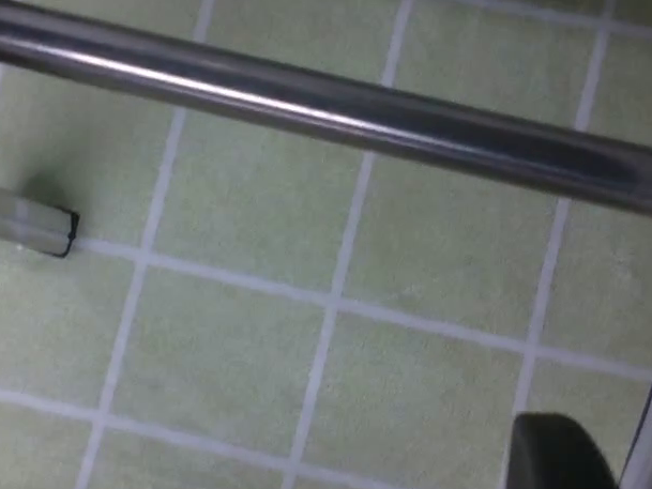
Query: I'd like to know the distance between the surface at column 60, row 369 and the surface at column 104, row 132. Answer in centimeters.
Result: 5.9 cm
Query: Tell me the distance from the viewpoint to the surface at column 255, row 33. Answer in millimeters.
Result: 239 mm
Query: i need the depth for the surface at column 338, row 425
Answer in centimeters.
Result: 22.6 cm
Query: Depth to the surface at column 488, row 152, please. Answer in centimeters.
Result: 16.0 cm
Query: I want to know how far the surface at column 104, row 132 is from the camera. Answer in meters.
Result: 0.238 m
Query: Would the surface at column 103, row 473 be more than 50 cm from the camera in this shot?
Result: No
